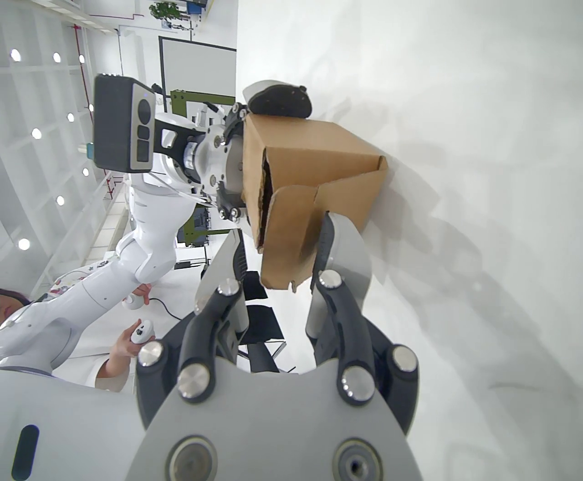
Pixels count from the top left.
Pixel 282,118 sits 16.9 centimetres from the camera.
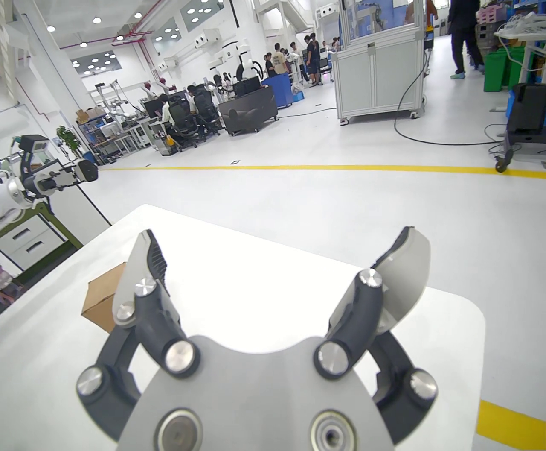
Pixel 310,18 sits 485.6 centimetres from the camera.
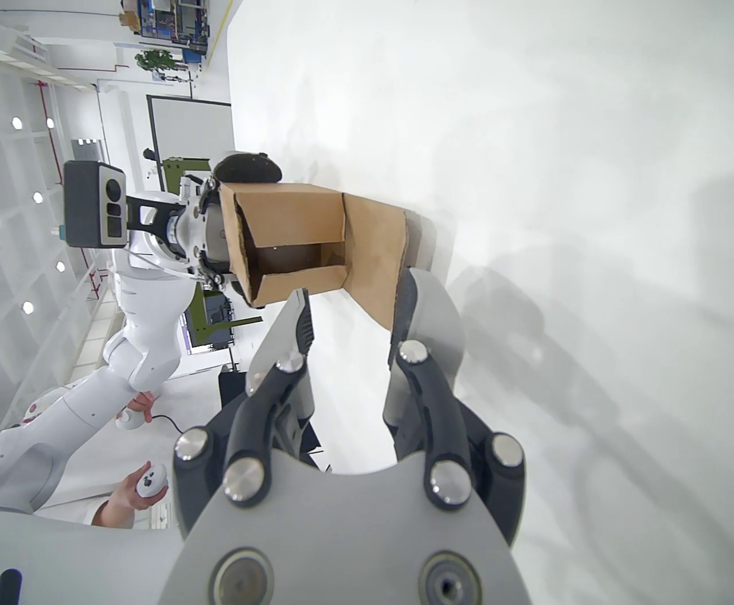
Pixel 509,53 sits 8.8 centimetres from the camera.
